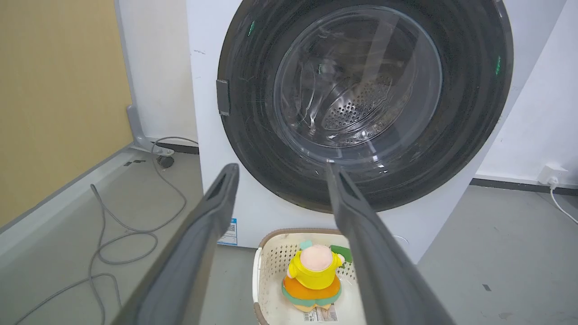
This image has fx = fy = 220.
Question: depth of the spot at pixel column 66, row 136
Tell me briefly.
Answer: It's 70.7 centimeters away.

Question: Give me the depth of the spot at pixel column 292, row 308. Tell me briefly.
Answer: Estimated at 52.8 centimeters.

Question: Quick sanity check: the spot at pixel column 384, row 143 more than 100 centimeters out from the camera?
Answer: no

Question: From the camera's point of view, how much farther is the spot at pixel column 267, row 263 than the spot at pixel column 300, row 105? Tell me briefly.
Answer: My estimate is 9.0 centimeters.

Question: Report the depth value at the spot at pixel column 431, row 54. Tell me briefly.
Answer: It's roughly 37.2 centimeters from the lens.

